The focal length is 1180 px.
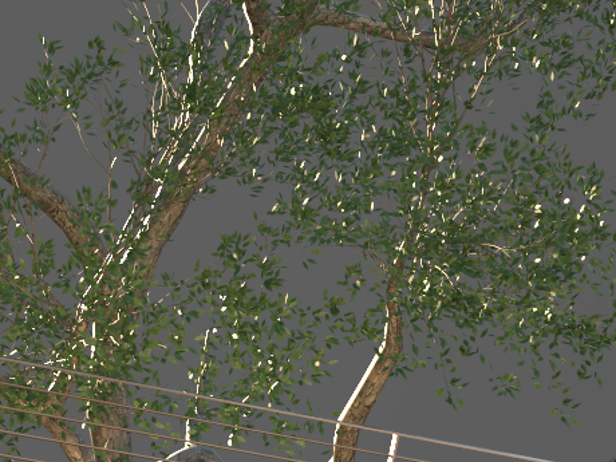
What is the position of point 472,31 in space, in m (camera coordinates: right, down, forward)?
(1.03, -1.25, 7.55)

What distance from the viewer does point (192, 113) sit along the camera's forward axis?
7003 mm

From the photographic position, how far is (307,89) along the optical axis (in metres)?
7.74

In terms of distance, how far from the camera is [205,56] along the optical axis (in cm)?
1392

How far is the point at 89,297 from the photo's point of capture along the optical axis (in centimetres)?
695

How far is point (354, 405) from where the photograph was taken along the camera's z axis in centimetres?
971

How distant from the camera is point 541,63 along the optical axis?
7606mm

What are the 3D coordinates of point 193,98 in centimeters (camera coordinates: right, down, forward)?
(-69, -79, 711)

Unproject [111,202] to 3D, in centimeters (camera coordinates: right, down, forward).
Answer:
(-139, -20, 837)

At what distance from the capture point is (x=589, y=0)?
27.7ft

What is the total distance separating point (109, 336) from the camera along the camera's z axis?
24.8 feet

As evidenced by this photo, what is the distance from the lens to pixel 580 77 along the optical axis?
8188 mm
